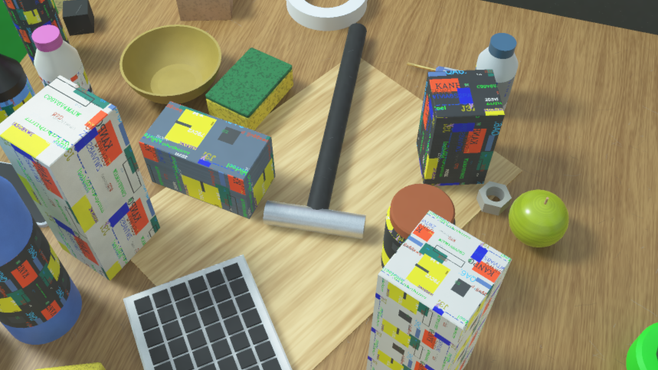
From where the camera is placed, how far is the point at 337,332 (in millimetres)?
712

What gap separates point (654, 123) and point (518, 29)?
0.223 metres

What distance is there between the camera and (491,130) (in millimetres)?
741

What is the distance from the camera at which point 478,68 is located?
83.9 centimetres

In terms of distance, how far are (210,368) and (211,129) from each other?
25.5 centimetres

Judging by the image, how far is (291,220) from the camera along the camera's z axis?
0.765 m

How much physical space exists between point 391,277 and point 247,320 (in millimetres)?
233

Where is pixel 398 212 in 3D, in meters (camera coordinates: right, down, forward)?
(0.066, 0.026, 0.669)

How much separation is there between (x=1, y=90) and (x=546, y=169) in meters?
0.627

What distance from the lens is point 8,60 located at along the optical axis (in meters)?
0.787

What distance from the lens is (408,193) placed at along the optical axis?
0.682m

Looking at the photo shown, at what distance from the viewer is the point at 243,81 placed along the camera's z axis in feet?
2.836

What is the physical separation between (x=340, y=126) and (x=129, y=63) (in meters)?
0.282

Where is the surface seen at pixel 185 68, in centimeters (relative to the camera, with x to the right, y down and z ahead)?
(-18.8, -15.3, 92.6)

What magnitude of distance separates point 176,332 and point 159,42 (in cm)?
40.7

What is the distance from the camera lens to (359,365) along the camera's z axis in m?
0.694

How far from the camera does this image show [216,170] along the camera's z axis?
2.422 ft

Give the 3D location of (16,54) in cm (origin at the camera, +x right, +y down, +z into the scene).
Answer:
(-54.9, -23.0, 124.2)

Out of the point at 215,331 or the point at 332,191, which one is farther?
the point at 332,191
